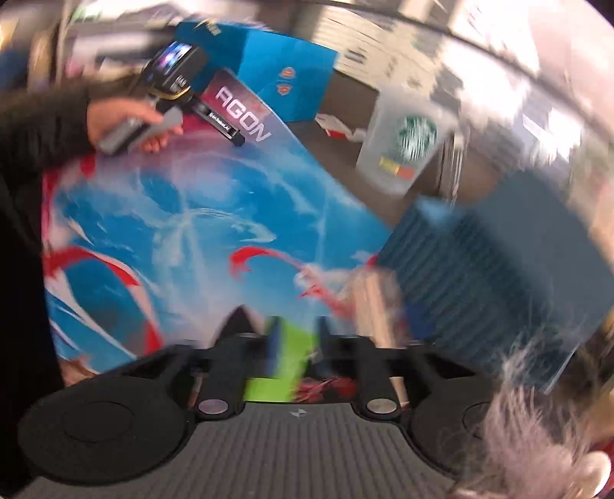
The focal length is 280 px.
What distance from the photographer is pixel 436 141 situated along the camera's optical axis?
0.40 m

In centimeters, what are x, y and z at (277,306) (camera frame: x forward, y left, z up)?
(24.2, 1.6, -4.2)

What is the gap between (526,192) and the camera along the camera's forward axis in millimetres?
248

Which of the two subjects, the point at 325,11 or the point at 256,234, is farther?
the point at 325,11

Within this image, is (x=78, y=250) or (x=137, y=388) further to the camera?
(x=78, y=250)

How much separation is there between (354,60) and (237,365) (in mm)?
862

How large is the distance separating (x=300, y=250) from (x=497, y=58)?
548mm

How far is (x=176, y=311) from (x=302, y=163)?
1.035ft

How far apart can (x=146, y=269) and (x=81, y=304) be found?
0.218ft

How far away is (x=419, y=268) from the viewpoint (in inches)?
9.97

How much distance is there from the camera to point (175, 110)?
0.34 meters

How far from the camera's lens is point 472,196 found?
46.2 cm

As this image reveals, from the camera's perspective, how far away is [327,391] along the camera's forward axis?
0.647 ft

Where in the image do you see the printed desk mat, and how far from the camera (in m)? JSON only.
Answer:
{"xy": [200, 230], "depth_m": 0.276}

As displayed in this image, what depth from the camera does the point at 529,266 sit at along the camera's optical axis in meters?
0.23

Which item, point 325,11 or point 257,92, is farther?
point 325,11

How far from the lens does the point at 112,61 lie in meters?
0.60

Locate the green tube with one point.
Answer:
(282, 359)

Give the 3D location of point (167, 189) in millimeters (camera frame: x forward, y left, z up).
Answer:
(306, 149, 77)

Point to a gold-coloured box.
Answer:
(374,303)

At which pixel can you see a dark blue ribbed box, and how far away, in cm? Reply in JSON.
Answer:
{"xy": [491, 276], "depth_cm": 27.2}
